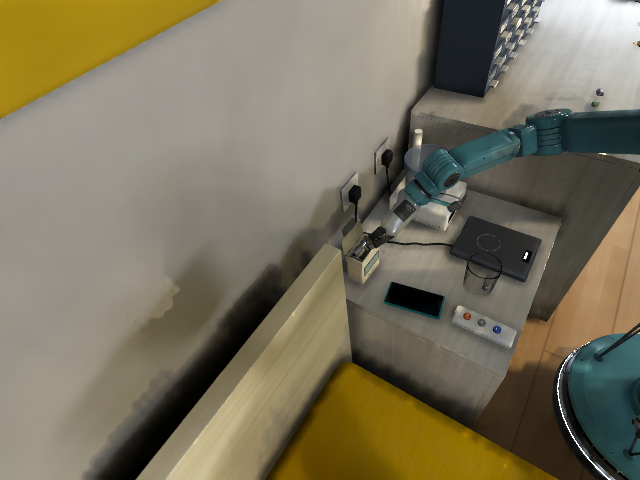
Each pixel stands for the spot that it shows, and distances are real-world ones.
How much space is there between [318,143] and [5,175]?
22.66 inches

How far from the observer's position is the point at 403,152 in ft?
4.38

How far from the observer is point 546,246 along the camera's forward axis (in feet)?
3.48

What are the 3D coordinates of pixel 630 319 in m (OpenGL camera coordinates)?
(1.175, -0.301, -1.471)

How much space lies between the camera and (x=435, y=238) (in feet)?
3.68

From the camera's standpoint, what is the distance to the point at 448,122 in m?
1.15

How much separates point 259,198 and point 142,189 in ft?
0.83

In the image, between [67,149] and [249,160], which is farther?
[249,160]

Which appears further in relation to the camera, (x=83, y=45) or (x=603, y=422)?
(x=603, y=422)

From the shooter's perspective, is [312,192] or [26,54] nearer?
[26,54]

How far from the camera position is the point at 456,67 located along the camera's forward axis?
117.2 cm

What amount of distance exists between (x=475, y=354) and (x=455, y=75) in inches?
32.47

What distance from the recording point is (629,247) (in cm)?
167.9

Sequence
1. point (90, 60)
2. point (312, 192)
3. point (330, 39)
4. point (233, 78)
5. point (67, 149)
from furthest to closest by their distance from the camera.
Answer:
point (312, 192), point (330, 39), point (233, 78), point (67, 149), point (90, 60)

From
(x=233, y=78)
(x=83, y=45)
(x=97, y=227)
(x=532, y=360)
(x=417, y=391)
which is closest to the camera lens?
(x=83, y=45)

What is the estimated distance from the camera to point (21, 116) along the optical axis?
1.220ft

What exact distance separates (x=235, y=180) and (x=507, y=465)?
0.82 m

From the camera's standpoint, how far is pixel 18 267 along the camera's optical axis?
419mm

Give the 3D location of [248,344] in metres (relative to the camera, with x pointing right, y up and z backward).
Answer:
(-0.124, -0.181, -0.673)

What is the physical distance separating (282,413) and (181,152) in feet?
1.96

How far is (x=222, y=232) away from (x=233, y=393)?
26.8cm

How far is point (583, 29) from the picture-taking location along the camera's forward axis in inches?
55.47

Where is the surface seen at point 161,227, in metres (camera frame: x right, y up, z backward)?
(-0.230, 0.018, -0.564)
